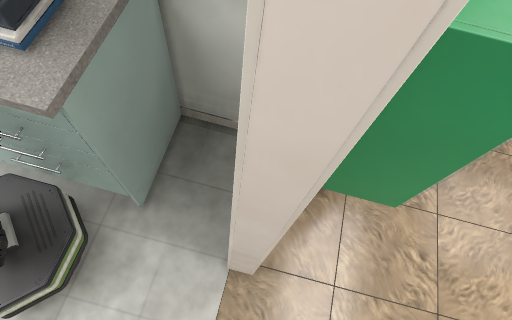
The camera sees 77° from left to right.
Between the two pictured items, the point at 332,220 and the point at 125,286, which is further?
the point at 332,220

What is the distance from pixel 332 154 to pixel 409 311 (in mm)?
1488

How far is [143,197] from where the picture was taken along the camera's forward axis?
5.168 ft

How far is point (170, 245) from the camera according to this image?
152.5 centimetres

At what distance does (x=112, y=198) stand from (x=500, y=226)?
6.696ft

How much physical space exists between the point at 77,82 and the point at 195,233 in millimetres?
928

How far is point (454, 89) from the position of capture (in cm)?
33.2

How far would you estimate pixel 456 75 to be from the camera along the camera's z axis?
31.6cm

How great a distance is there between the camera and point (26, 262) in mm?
1214

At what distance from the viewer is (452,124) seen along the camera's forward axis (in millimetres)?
380

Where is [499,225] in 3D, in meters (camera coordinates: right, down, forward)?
(1.311, 0.353, 1.724)

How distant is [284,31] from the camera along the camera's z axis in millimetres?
223

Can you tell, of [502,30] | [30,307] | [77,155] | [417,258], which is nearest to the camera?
[502,30]

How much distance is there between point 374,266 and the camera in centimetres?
157.0

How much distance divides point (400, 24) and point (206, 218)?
1.486 metres

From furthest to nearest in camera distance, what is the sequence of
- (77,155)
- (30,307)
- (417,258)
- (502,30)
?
(417,258) > (30,307) > (77,155) > (502,30)

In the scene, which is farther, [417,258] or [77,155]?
[417,258]

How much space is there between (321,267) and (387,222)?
1.435 feet

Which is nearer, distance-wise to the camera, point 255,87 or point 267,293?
point 255,87

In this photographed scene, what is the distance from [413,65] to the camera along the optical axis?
0.222 metres

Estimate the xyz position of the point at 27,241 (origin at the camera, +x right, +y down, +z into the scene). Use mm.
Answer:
(-890, 317, 1246)

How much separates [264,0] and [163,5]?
44.92 inches

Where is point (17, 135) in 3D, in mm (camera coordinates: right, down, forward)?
(-740, -76, 992)
